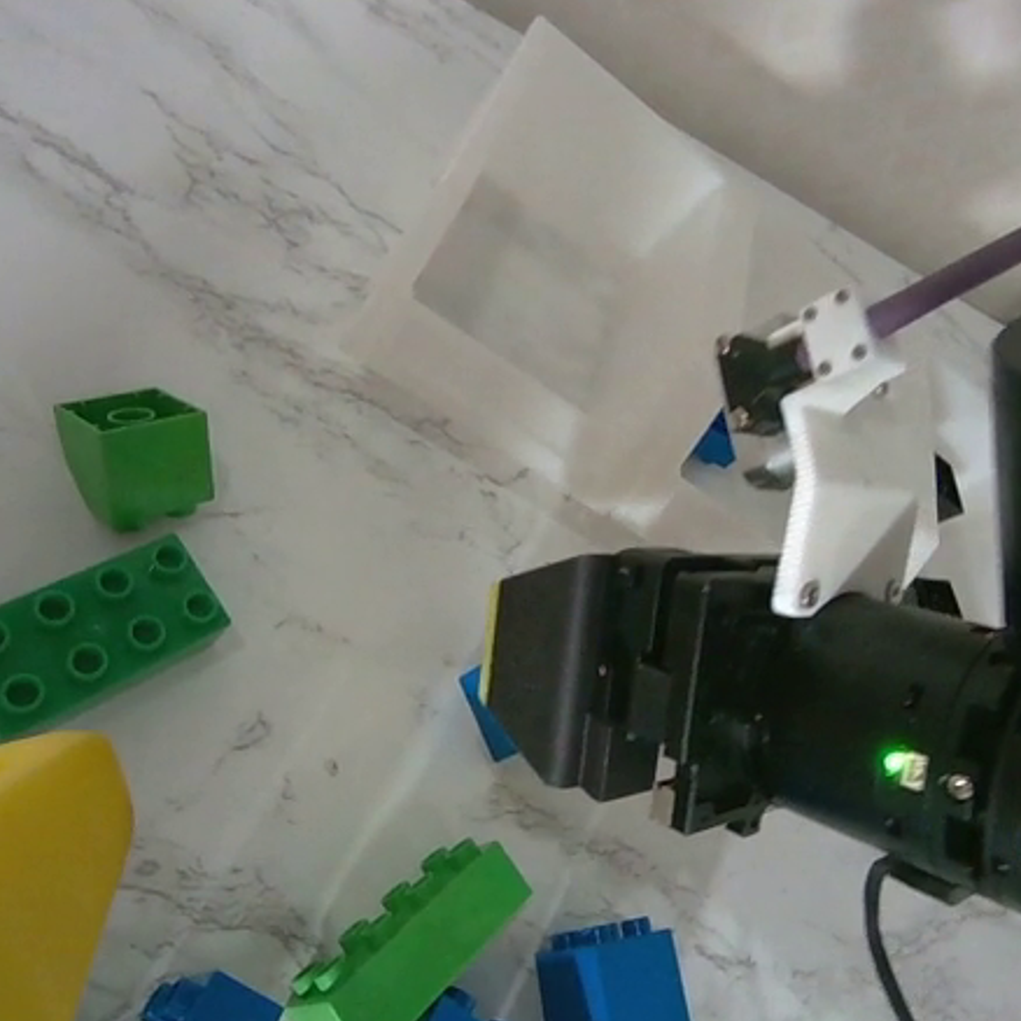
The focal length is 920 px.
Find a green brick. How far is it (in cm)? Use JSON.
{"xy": [52, 651], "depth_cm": 22.6}
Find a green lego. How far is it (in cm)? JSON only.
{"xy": [136, 448], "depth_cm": 25.5}
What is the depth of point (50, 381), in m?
0.278
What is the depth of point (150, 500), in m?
0.264
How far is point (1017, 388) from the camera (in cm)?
14.0
